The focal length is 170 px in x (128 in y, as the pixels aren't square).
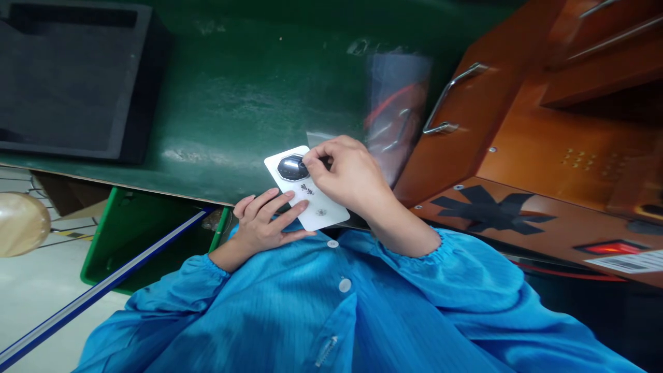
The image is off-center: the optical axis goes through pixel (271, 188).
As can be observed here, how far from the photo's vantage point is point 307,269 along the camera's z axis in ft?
0.77

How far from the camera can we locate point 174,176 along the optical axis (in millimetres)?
264

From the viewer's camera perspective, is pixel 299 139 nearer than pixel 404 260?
No

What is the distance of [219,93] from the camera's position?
267mm

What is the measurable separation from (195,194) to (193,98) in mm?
206

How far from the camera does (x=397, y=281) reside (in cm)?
23.4

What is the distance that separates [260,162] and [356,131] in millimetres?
163

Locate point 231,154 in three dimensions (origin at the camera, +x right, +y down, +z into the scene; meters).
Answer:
(-0.062, -0.071, 0.260)

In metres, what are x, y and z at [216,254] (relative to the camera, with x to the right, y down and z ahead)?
(-0.097, 0.156, 0.296)

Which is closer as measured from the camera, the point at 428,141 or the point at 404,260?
the point at 404,260

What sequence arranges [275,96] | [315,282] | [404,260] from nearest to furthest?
[404,260] < [315,282] < [275,96]

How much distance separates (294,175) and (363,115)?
16.4 centimetres

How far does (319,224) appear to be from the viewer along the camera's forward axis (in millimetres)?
259

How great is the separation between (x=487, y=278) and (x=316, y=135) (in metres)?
0.28

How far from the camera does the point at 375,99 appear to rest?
258 millimetres

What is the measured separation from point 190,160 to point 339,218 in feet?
0.86

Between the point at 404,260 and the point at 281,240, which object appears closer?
the point at 404,260

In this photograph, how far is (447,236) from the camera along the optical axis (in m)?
0.19

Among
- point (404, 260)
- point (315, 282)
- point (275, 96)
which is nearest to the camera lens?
point (404, 260)

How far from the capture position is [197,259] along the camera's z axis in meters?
0.31

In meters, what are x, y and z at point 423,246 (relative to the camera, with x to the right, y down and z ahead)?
(0.156, 0.079, 0.169)

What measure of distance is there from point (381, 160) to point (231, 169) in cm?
26.0

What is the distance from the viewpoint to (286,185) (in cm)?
25.9
